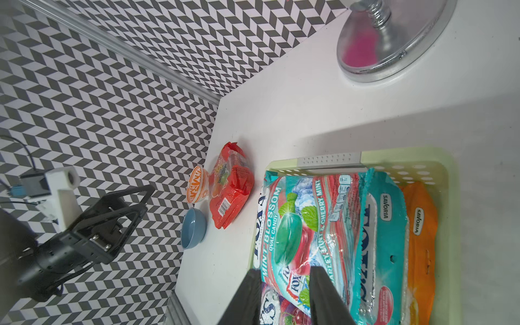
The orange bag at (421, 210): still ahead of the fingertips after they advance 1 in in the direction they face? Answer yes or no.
Yes
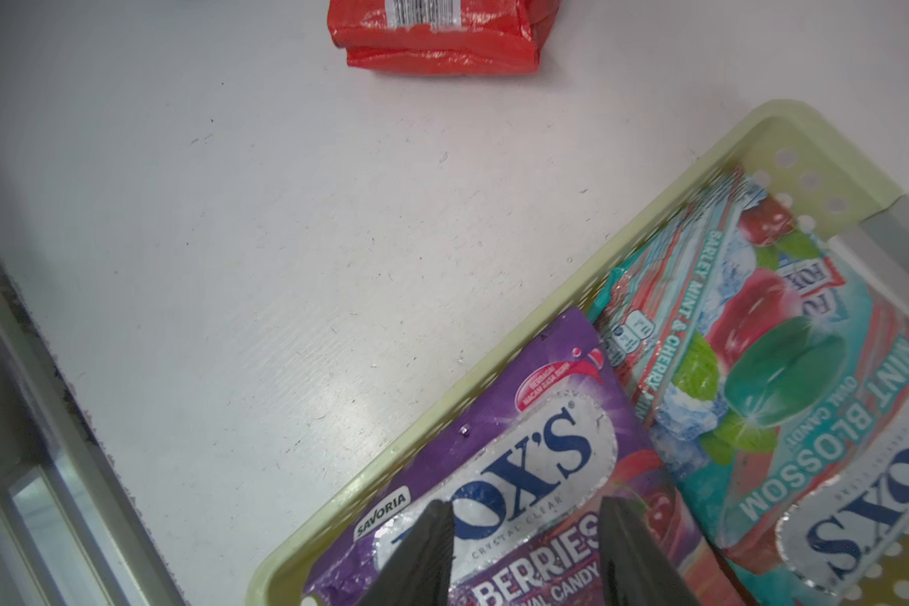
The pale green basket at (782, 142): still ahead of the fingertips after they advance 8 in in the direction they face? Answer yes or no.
No
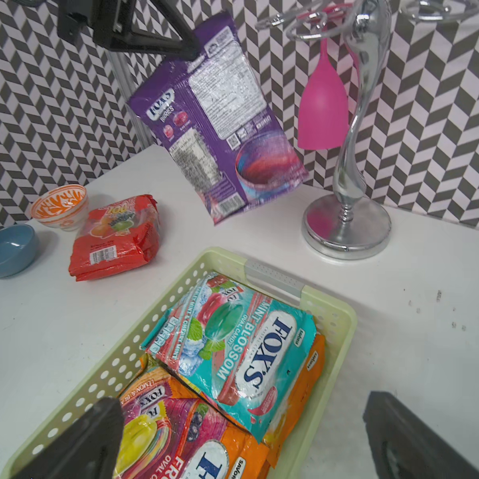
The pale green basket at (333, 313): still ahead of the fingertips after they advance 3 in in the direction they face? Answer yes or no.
Yes
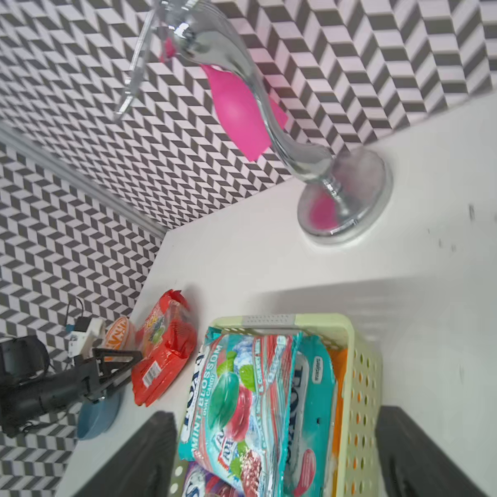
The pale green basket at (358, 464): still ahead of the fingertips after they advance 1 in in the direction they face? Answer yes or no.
Yes
